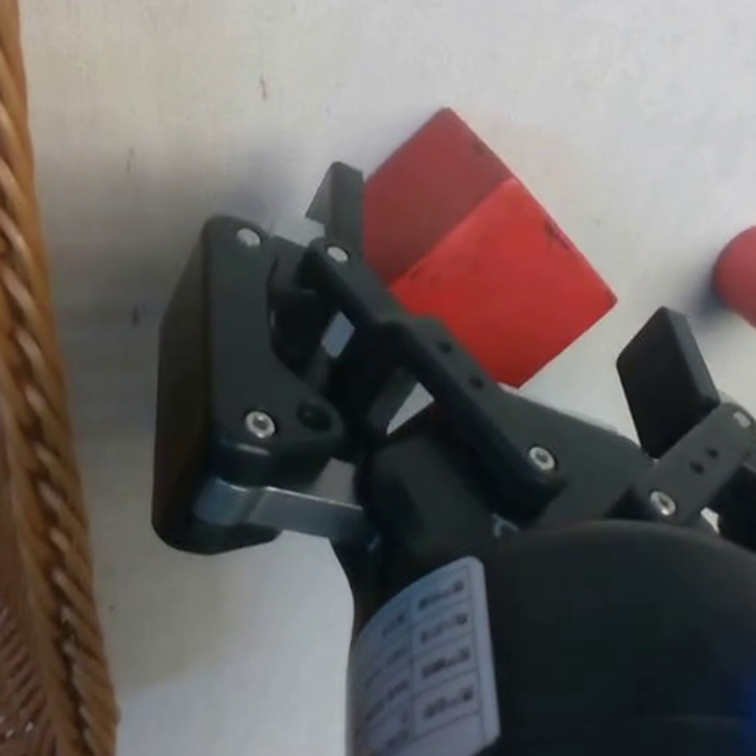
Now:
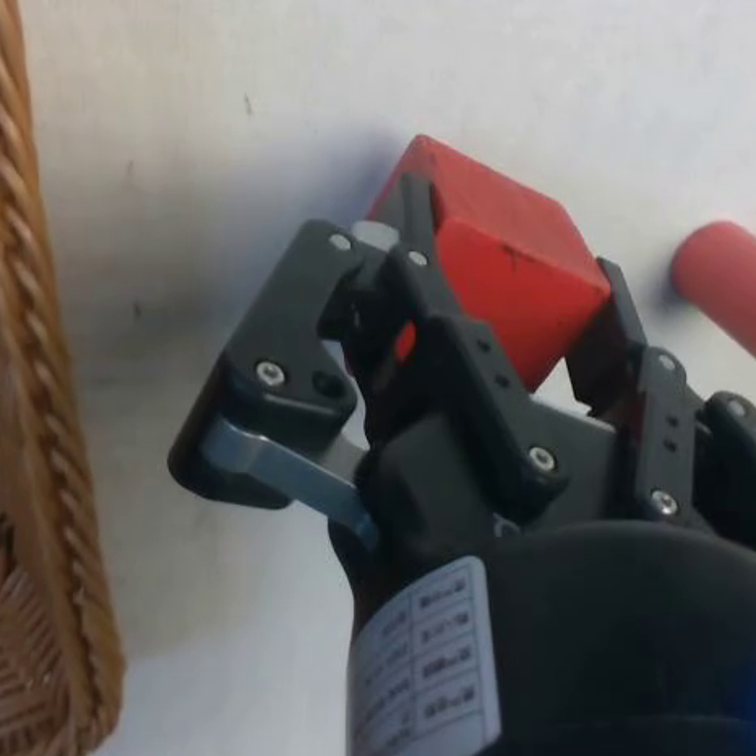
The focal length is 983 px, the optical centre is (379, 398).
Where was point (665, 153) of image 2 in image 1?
[715, 149]
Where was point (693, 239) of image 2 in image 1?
[738, 241]
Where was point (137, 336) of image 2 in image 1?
[133, 346]
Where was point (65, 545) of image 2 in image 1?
[55, 589]
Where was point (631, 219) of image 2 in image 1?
[675, 221]
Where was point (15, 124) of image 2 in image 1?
[6, 108]
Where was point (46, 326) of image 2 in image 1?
[39, 348]
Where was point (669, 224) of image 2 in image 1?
[714, 227]
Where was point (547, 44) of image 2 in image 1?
[595, 27]
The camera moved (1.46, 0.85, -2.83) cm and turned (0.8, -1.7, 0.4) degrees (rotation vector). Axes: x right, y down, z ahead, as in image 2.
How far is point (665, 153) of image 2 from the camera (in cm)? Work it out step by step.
Same point in image 1: (715, 149)
Lens distortion: small
With the camera's turn undone = (715, 149) rotated by (-0.8, 1.7, -0.4) degrees = (745, 159)
Disparity in x = 745 - 665 = 80 px
Pixels from centre = 745 - 379 = 366 px
Depth = (focal length · move right - pixels from centre · move ahead) / disparity = (983 · 1.46 - 366 · (-2.83)) / 80 = (1435.18 - (-1035.78)) / 80 = 2470.96 / 80 = 30.9 cm
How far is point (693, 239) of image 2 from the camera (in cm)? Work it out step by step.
Same point in image 1: (738, 241)
Lens distortion: small
With the camera's turn undone = (738, 241) rotated by (-0.8, 1.7, -0.4) degrees = (770, 251)
Disparity in x = 770 - 693 = 77 px
Pixels from centre = 770 - 379 = 391 px
Depth = (focal length · move right - pixels from centre · move ahead) / disparity = (983 · 1.46 - 391 · (-2.83)) / 77 = (1435.18 - (-1106.53)) / 77 = 2541.71 / 77 = 33.0 cm
